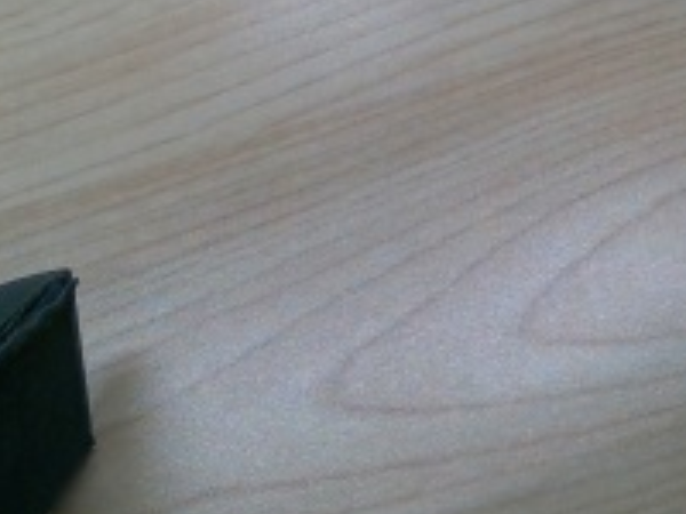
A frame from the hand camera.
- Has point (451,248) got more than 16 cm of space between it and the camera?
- No
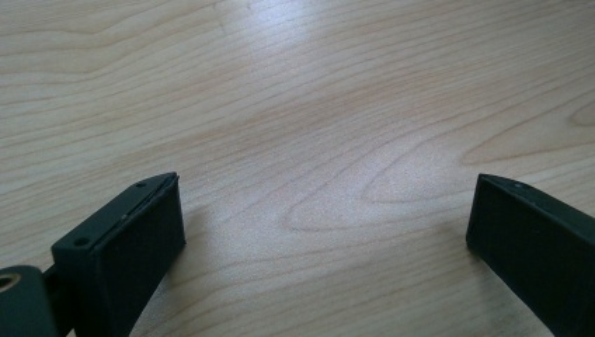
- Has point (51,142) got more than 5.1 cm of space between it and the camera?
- Yes
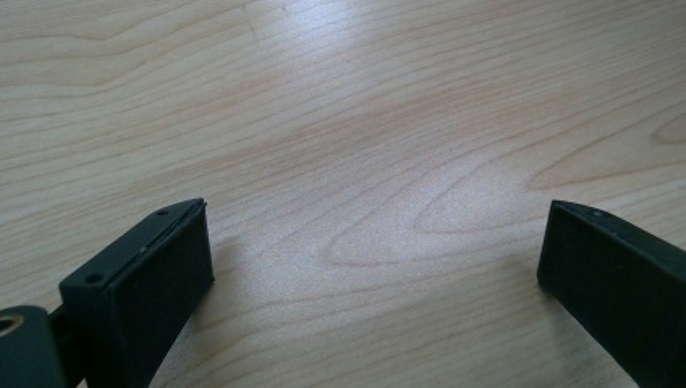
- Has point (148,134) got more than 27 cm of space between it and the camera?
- No
